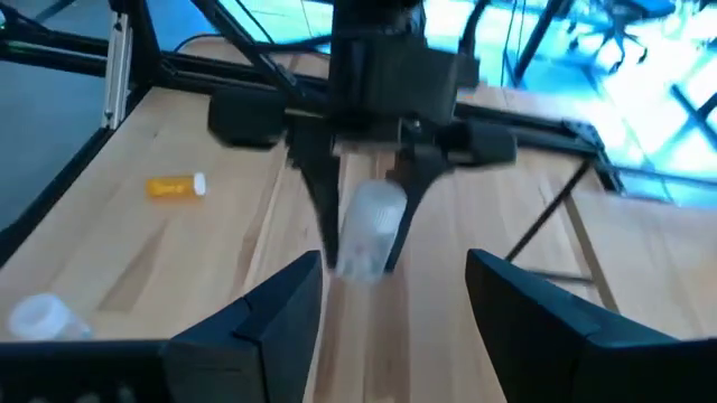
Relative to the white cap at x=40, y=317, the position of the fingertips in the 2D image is higher.
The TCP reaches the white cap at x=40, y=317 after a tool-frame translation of 0.25 m to the left, 0.12 m down and 0.12 m forward.
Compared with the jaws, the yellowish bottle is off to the left.
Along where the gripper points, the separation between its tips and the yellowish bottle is 0.31 m.
